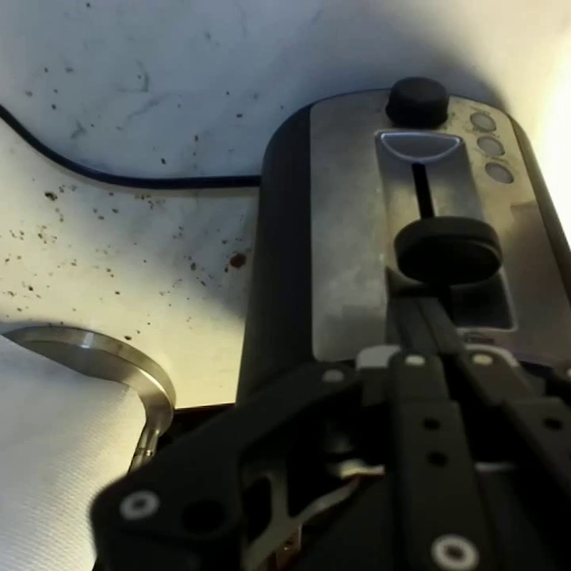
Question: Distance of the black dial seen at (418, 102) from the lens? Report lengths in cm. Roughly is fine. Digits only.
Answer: 26

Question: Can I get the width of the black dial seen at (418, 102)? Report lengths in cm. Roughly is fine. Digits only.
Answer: 3

